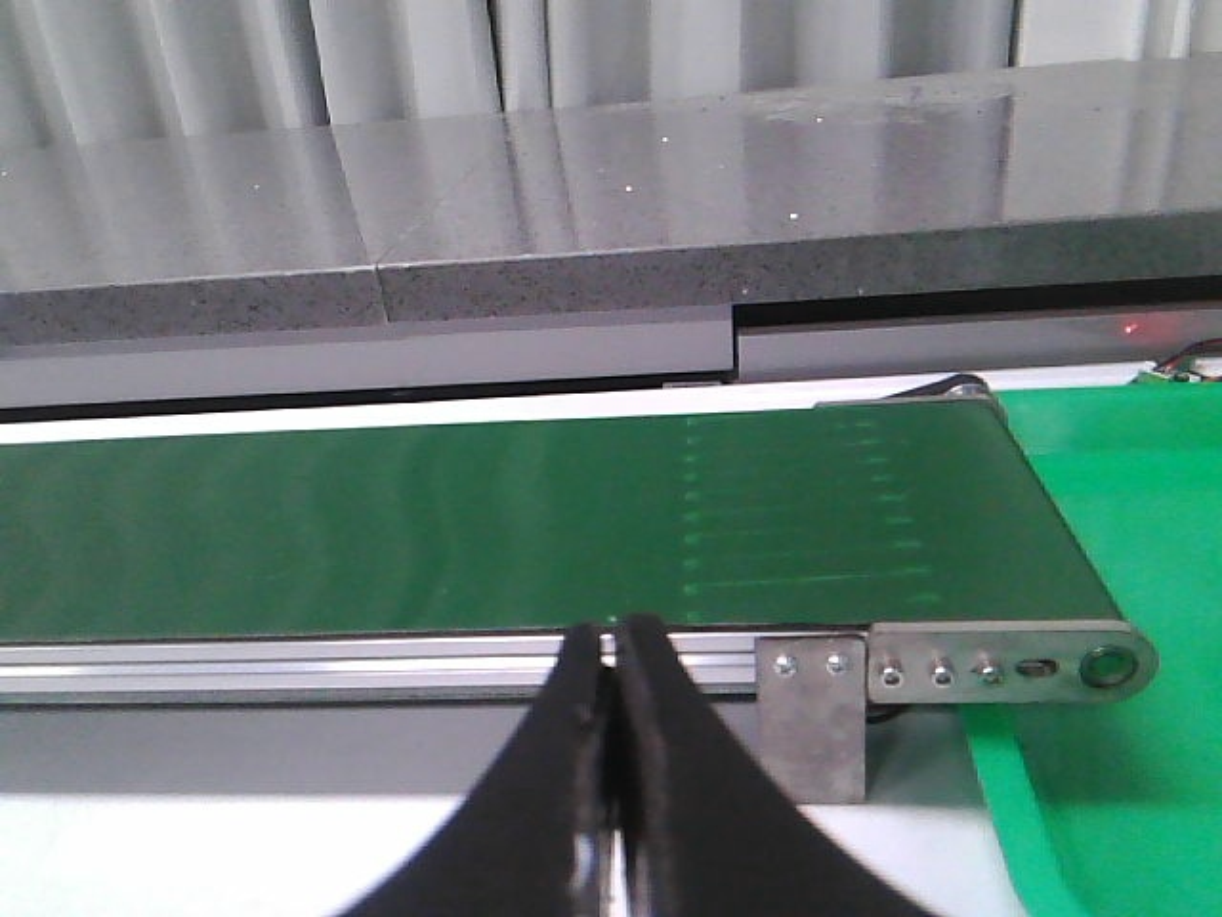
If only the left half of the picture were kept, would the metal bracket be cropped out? yes
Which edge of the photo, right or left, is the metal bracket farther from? left
